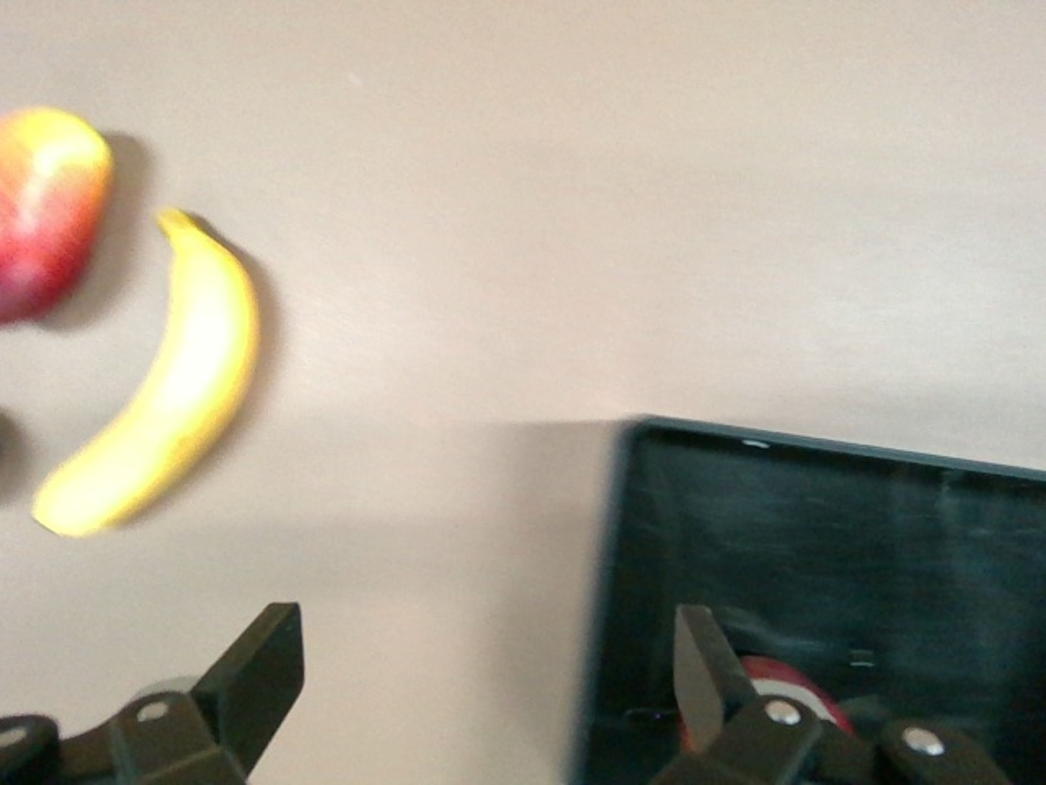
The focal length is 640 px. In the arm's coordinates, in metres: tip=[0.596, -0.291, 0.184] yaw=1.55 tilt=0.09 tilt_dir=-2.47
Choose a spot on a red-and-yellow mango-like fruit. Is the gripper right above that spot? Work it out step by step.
Red-and-yellow mango-like fruit: pixel (41, 205)
Going straight down, the gripper lands at: (530, 505)
Gap right in the picture ≈ -0.240 m
Gap up in the picture ≈ 0.161 m
Picture right, in the arm's axes = (cos(yaw), sin(yaw)) = (cos(1.55), sin(1.55)) = (0.021, 1.000)
Picture up, in the arm's axes = (-sin(yaw), cos(yaw)) = (-1.000, 0.021)
Move = gap right × picture right + gap up × picture up = -0.240 × (0.021, 1.000) + 0.161 × (-1.000, 0.021) = (-0.166, -0.237) m
Goal = tip + move = (0.596, -0.291) + (-0.166, -0.237) = (0.430, -0.528) m
Length of the move = √((-0.166)² + (-0.237)²) = 0.289 m
Lined up (within 0.02 m)? 0.289 ≥ 0.02, so no
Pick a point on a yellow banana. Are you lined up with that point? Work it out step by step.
Yellow banana: pixel (164, 401)
Going straight down, the gripper lands at: (530, 505)
Gap right in the picture ≈ -0.185 m
Gap up in the picture ≈ 0.061 m
Picture right, in the arm's axes = (cos(yaw), sin(yaw)) = (cos(1.55), sin(1.55)) = (0.021, 1.000)
Picture up, in the arm's axes = (-sin(yaw), cos(yaw)) = (-1.000, 0.021)
Move = gap right × picture right + gap up × picture up = -0.185 × (0.021, 1.000) + 0.061 × (-1.000, 0.021) = (-0.065, -0.184) m
Goal = tip + move = (0.596, -0.291) + (-0.065, -0.184) = (0.531, -0.475) m
Length of the move = √((-0.065)² + (-0.184)²) = 0.195 m
Lined up (within 0.02 m)? 0.195 ≥ 0.02, so no
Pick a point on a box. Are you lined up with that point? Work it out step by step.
Box: pixel (818, 465)
Going straight down, the gripper lands at: (530, 505)
Gap right in the picture ≈ 0.155 m
Gap up in the picture ≈ 0.022 m
Picture right, in the arm's axes = (cos(yaw), sin(yaw)) = (cos(1.55), sin(1.55)) = (0.021, 1.000)
Picture up, in the arm's axes = (-sin(yaw), cos(yaw)) = (-1.000, 0.021)
Move = gap right × picture right + gap up × picture up = 0.155 × (0.021, 1.000) + 0.022 × (-1.000, 0.021) = (-0.019, 0.155) m
Goal = tip + move = (0.596, -0.291) + (-0.019, 0.155) = (0.577, -0.136) m
Length of the move = √((-0.019)² + 0.155²) = 0.156 m
Lined up (within 0.02 m)? 0.156 ≥ 0.02, so no
